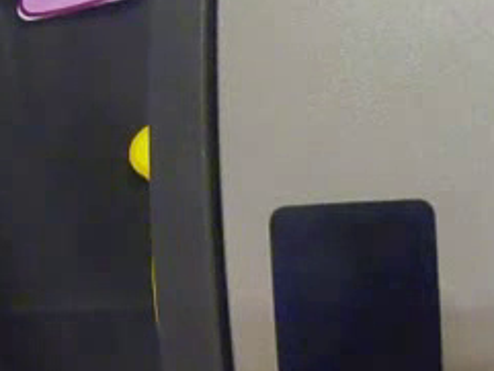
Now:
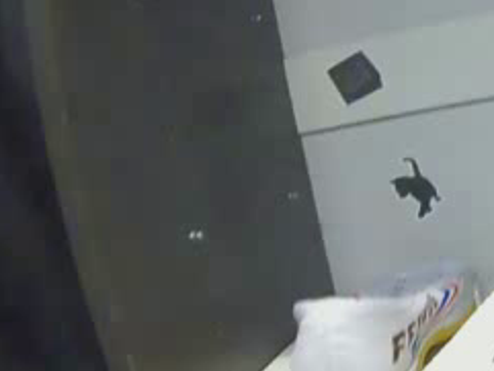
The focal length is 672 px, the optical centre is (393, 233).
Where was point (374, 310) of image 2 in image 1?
out of view
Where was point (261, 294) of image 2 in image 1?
out of view
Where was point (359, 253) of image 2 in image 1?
out of view
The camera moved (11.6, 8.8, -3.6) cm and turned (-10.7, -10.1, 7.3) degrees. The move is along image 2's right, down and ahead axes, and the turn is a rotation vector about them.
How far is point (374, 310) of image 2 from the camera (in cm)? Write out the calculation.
In image 1: out of view, so can't triangulate
Estimated depth ~ 28.8 cm
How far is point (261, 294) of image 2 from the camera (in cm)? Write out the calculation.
In image 1: out of view, so can't triangulate
Estimated depth ~ 42.1 cm
